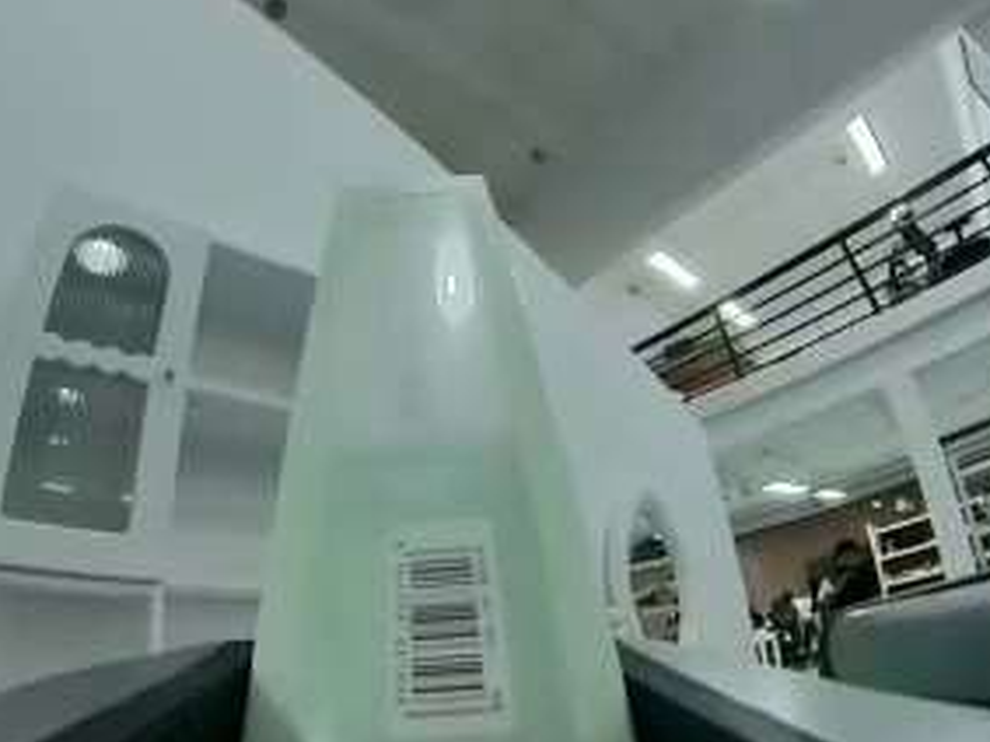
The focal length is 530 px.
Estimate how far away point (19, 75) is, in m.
1.05
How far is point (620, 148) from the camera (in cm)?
506.2
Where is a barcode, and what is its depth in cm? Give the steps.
Location: (446, 635)
Edge pixels: (393, 629), (498, 629)
Size in pixels = 498 - 393 = 105 px
True size ≈ 2.0 cm
Distance = focal length · true size / size in pixels = 530 · 2.0 / 105 = 10.1 cm
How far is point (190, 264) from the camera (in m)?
0.90
